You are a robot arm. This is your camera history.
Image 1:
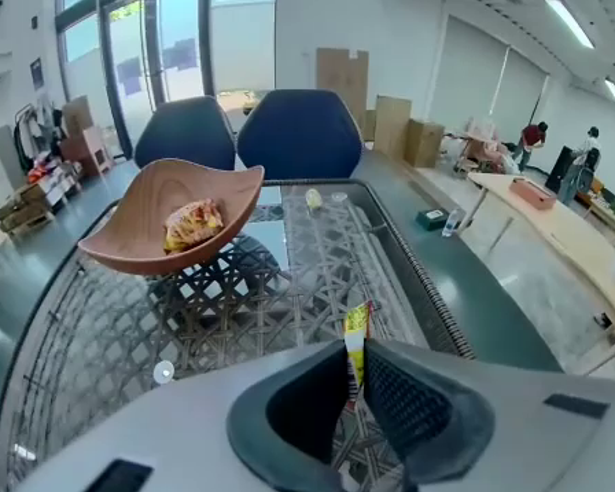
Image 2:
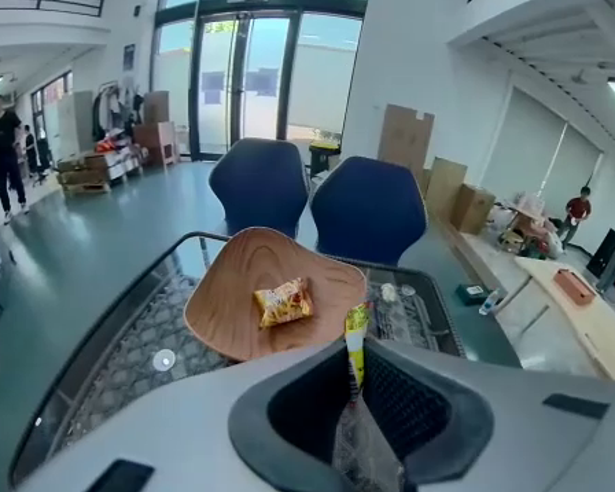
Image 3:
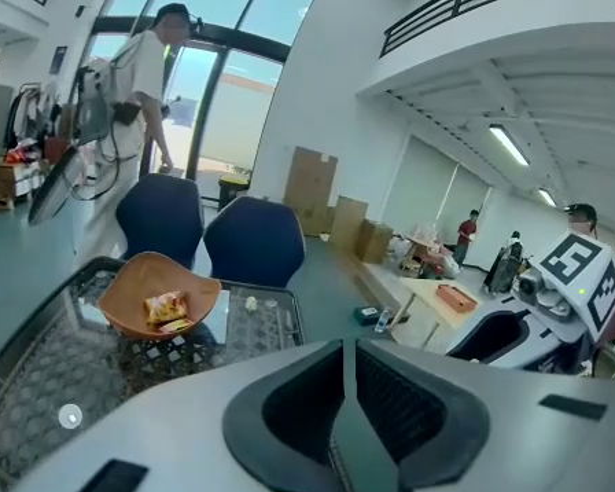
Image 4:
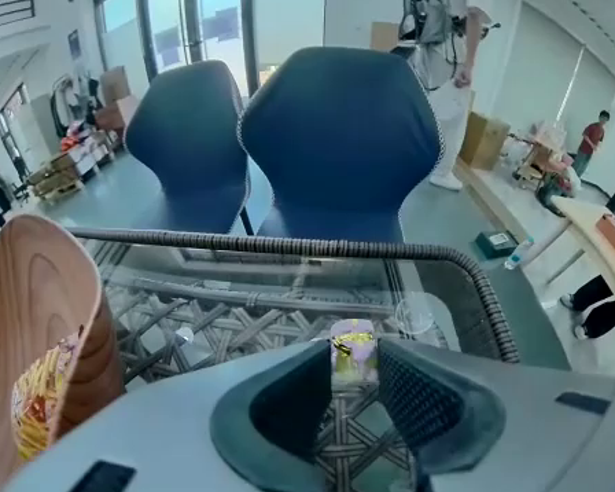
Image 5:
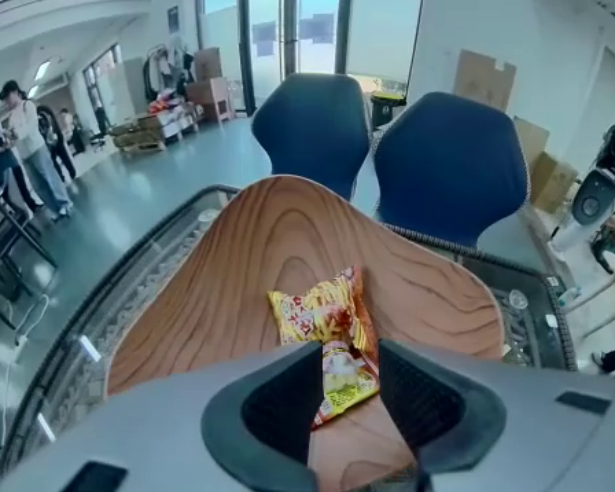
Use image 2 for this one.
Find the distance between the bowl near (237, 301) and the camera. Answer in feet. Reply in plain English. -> The depth is 1.1 feet.
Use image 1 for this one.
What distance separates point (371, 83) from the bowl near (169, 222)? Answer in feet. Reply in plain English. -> Roughly 10.7 feet in a straight line.
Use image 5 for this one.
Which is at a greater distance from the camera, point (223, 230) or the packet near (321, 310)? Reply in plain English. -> Point (223, 230) is more distant.
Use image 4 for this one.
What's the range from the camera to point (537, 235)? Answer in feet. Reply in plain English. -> Close to 4.2 feet.
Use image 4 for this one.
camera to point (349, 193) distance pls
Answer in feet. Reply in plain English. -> Its depth is about 1.7 feet.
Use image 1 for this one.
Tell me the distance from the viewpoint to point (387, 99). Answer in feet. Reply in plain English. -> The depth is 8.2 feet.
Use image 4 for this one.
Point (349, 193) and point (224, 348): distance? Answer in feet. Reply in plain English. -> Roughly 1.5 feet in a straight line.
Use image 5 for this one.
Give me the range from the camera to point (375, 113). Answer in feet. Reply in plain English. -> 7.4 feet, roughly.
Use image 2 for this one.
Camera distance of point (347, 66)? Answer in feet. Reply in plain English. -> It's 7.8 feet away.
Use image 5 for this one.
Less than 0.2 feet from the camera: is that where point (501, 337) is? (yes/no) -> No
